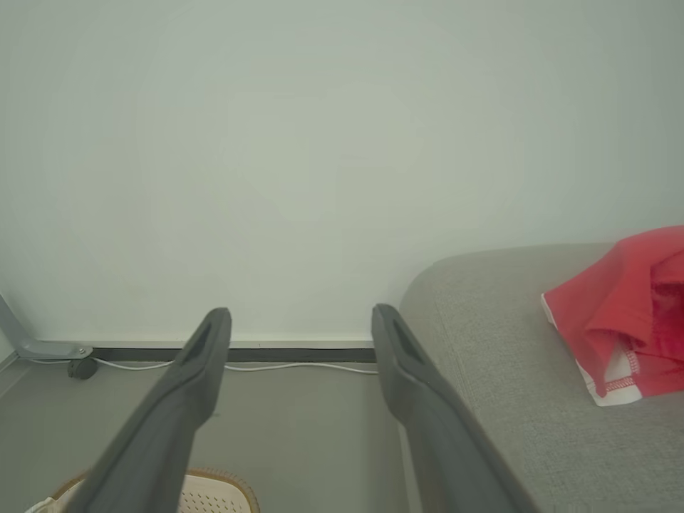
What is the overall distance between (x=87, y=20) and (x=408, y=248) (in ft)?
2.257

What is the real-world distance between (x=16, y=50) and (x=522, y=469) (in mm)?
918

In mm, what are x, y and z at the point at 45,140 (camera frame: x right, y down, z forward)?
(-580, -231, 623)

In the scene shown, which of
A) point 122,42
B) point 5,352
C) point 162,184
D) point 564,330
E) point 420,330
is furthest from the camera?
point 5,352

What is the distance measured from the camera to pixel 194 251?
73.4 centimetres

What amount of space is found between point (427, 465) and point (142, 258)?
82.4 centimetres

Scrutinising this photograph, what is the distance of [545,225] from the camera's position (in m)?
0.698

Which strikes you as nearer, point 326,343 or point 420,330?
point 420,330

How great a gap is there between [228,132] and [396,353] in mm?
628

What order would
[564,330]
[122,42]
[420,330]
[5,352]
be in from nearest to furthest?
[564,330] → [420,330] → [122,42] → [5,352]

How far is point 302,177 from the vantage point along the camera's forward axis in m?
0.660

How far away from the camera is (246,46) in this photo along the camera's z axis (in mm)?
565

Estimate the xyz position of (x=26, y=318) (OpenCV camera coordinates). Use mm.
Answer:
(-859, 164, 829)

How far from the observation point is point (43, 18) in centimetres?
53.6

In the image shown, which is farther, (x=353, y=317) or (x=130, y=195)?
(x=353, y=317)

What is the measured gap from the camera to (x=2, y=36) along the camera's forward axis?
0.543 meters

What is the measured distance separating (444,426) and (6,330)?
3.768ft

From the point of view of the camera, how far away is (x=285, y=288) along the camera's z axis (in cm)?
77.5

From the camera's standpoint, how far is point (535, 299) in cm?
40.1

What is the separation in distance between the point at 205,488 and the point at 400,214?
559 millimetres

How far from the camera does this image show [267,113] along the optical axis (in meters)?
0.610

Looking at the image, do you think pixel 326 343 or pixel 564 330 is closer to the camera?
pixel 564 330

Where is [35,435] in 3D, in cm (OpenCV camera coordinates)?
(-68.8, 40.3, 66.2)
